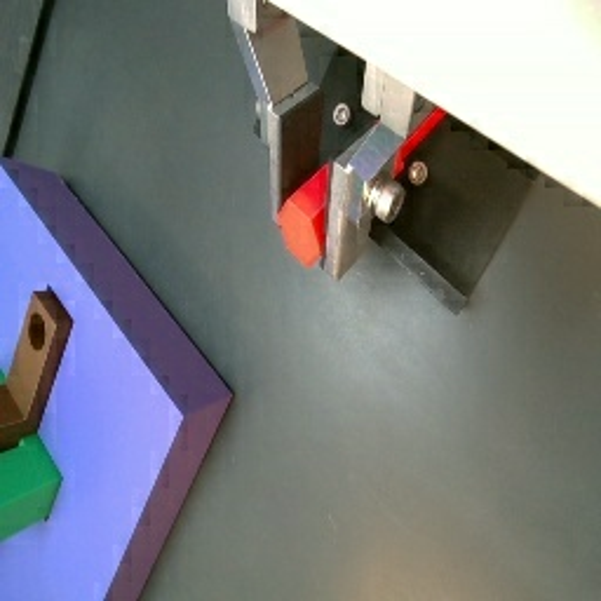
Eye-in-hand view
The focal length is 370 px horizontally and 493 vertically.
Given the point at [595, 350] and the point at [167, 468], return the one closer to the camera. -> the point at [595, 350]
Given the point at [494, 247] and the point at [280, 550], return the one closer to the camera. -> the point at [494, 247]
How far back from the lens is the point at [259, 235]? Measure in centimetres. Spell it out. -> twenty-four centimetres
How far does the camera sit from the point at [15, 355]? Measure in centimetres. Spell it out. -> twenty-five centimetres
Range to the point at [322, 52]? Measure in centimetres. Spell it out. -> twenty-two centimetres
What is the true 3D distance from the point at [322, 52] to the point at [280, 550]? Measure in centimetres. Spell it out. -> twenty-four centimetres
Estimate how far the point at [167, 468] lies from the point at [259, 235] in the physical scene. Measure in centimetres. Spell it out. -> twelve centimetres
